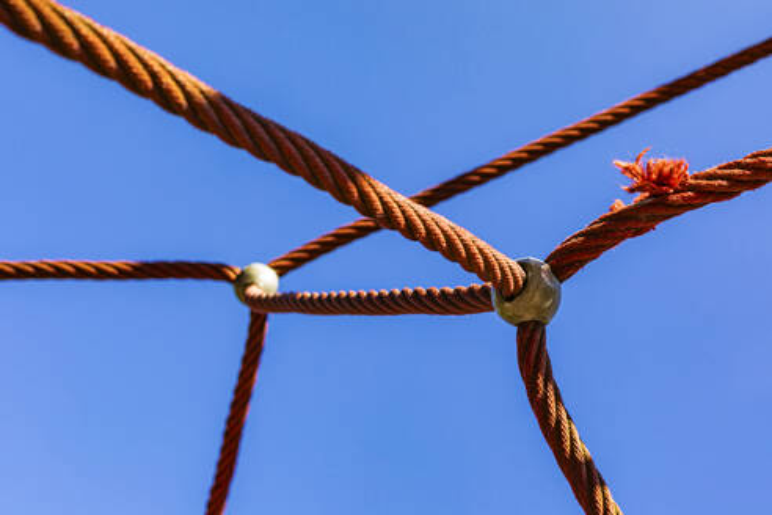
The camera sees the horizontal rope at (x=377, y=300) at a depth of 831 millimeters.
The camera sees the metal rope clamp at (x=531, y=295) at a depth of 734 millimeters.
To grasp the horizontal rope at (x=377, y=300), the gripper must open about 16 millimeters.
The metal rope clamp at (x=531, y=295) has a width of 44 millimeters.
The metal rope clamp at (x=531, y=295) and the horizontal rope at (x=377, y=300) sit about 140 millimeters from each other.
